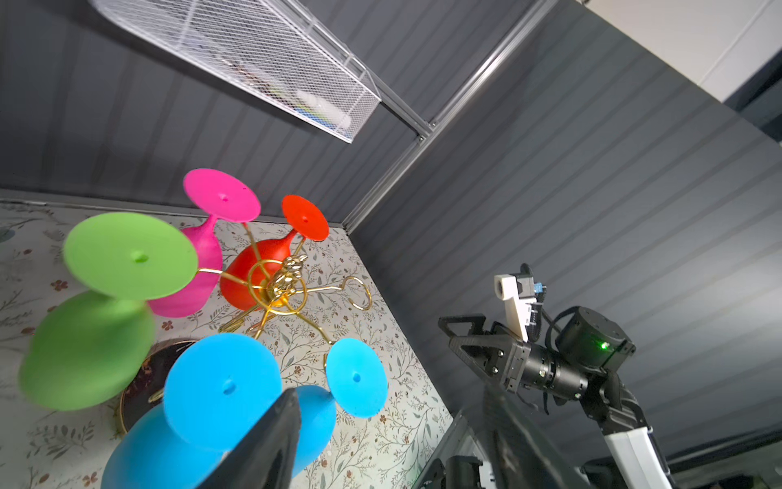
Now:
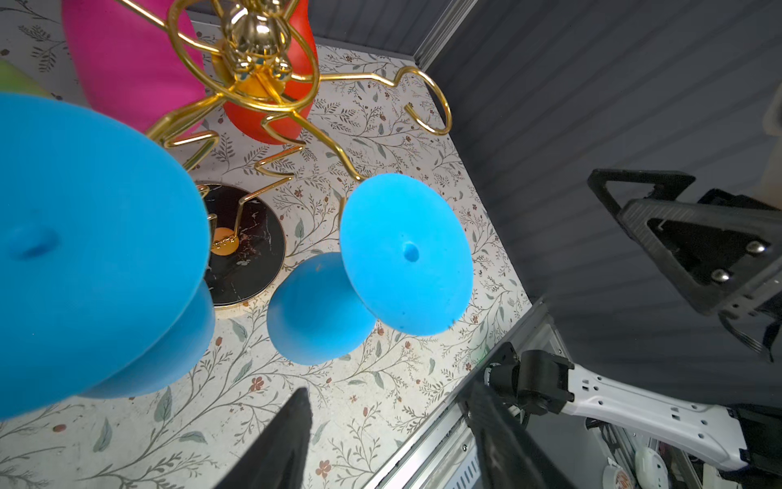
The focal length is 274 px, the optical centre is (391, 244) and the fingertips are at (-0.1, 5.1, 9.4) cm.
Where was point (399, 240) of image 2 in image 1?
[350, 371]
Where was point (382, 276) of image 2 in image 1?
[343, 388]
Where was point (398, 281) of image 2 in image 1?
[351, 391]
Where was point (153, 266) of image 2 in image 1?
[264, 395]
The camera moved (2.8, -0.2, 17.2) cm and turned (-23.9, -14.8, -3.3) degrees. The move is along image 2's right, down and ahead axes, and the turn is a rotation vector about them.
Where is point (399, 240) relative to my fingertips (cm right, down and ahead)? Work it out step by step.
Match in image 1: (350, 371)
Lens distortion: small, but non-square pixels can throw off triangulation
Estimated depth ≈ 13.1 cm
Right of the camera = (x - centre x) × depth / focal length = (399 - 391) × 13.1 / 274 = 0.4 cm
Down from the camera = (y - centre y) × depth / focal length = (240 - 244) × 13.1 / 274 = -0.2 cm
Offset = (right, down, depth) - fingertips = (0.4, -0.2, 13.1) - (-0.1, 5.1, 9.4) = (0.5, -5.3, 3.7) cm
Would closing now pinch that exact spot? no
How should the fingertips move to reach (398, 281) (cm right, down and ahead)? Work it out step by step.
Match in image 1: (351, 391)
Lens distortion: small, but non-square pixels can throw off triangulation
Estimated depth ≈ 12.2 cm
Right of the camera = (x - centre x) × depth / focal length = (398 - 391) × 12.2 / 274 = 0.3 cm
Down from the camera = (y - centre y) × depth / focal length = (281 - 244) × 12.2 / 274 = 1.6 cm
Offset = (right, down, depth) - fingertips = (0.3, 1.6, 12.2) - (-0.1, 5.1, 9.4) = (0.4, -3.5, 2.8) cm
Would closing now pinch that exact spot? no
